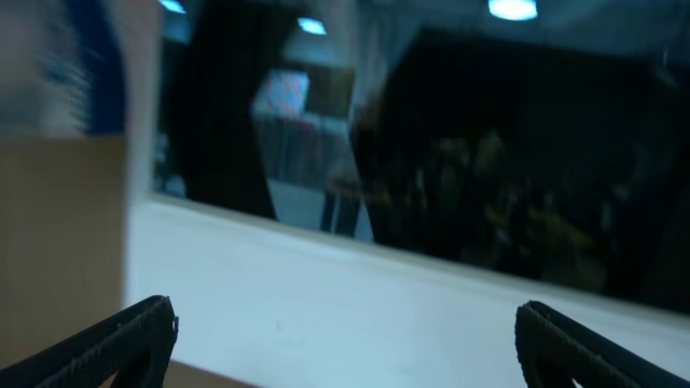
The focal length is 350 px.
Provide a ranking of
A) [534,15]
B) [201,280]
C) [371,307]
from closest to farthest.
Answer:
[534,15]
[371,307]
[201,280]

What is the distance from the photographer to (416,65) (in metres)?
0.61

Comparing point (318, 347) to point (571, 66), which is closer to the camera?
point (571, 66)

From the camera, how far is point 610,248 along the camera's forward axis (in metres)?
0.62

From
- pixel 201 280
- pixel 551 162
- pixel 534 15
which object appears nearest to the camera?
pixel 534 15

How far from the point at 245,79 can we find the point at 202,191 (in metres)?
0.25

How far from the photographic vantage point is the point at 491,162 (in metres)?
0.63

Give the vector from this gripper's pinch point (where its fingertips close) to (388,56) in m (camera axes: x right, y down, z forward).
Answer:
(0.073, -0.277, 0.521)

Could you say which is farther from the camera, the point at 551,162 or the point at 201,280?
the point at 201,280

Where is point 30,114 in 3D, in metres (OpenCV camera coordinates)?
(-0.454, -0.114, 0.496)

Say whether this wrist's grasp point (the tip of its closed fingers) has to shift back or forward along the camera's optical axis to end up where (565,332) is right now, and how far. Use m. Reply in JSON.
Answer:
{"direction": "back", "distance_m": 0.020}

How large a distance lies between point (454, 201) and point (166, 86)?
605 mm

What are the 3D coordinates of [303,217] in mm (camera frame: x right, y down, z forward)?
(-89, 45, 706)

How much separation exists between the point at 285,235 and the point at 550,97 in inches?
21.26

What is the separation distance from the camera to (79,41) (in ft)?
1.74

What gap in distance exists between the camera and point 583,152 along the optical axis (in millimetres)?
598

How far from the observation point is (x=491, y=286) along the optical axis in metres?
0.65

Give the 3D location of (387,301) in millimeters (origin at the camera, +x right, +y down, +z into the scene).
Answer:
(77, 207, 679)

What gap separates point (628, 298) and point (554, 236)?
0.18m

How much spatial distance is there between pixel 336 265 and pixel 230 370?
0.37 m

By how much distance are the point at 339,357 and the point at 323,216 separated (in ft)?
0.97

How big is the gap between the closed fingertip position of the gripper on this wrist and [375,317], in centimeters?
63.2

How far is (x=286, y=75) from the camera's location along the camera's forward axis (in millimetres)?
653

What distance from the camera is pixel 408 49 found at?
1.996 feet

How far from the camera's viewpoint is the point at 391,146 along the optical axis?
2.127 ft

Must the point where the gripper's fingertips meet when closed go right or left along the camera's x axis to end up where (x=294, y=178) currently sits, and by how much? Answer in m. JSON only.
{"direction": "left", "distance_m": 0.103}
